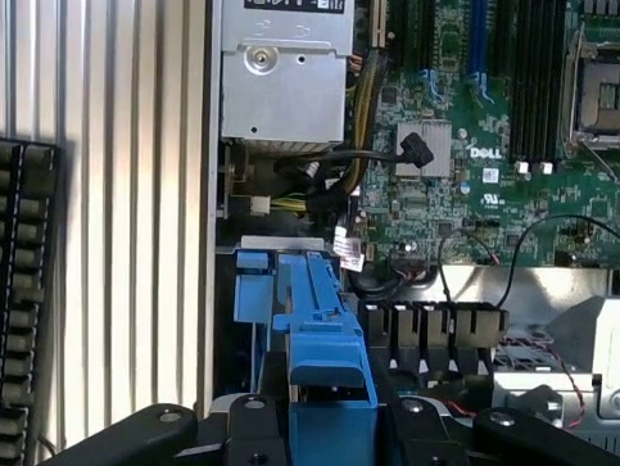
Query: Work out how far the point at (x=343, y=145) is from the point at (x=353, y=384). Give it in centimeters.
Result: roughly 24.9 centimetres
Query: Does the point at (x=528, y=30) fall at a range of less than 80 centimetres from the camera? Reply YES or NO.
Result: YES
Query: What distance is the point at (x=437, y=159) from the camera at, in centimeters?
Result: roughly 40.7 centimetres
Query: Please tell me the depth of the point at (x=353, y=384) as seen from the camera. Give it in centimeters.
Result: roughly 11.8 centimetres
